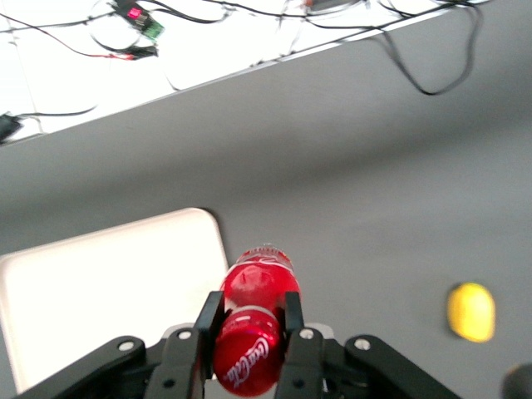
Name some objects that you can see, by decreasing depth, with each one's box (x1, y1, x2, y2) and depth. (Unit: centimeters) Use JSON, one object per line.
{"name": "white tray", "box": [0, 209, 227, 393], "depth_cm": 50.8}
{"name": "black cable", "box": [86, 0, 142, 54], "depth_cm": 50.5}
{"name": "yellow lemon", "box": [447, 282, 495, 342], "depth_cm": 45.0}

